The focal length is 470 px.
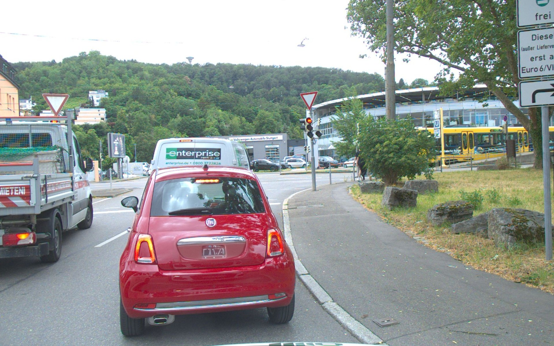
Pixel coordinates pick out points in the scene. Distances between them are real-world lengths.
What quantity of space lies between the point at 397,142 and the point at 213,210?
43.7ft

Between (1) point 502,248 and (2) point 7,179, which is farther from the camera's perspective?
(2) point 7,179

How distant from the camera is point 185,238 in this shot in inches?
158

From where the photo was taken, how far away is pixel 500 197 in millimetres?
11992

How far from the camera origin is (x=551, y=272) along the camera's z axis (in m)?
5.52

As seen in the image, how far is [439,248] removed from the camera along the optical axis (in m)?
7.42

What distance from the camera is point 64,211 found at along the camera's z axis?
8456 millimetres

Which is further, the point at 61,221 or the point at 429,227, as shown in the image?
the point at 429,227

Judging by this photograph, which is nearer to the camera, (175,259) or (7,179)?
(175,259)

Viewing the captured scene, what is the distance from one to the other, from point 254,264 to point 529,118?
79.9 feet

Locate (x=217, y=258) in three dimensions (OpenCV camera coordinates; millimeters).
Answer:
(-556, 729, 4053)

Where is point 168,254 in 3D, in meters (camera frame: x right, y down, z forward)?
(-0.96, 0.68, 3.93)

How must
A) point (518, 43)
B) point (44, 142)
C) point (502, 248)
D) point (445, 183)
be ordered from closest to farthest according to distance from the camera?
1. point (518, 43)
2. point (502, 248)
3. point (44, 142)
4. point (445, 183)

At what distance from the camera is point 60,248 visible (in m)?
7.61

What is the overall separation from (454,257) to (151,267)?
4.66 m

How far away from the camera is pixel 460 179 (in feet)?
66.4

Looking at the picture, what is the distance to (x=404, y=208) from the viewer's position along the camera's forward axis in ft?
36.1

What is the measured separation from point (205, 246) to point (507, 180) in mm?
17253

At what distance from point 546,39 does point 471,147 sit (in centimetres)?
4021

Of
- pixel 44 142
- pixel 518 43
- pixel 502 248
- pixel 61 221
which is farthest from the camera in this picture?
pixel 44 142

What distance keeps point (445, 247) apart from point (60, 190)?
244 inches

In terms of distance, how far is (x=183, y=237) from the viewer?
4.00 meters

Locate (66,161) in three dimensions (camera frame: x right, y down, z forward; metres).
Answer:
(-4.05, -0.16, 8.78)
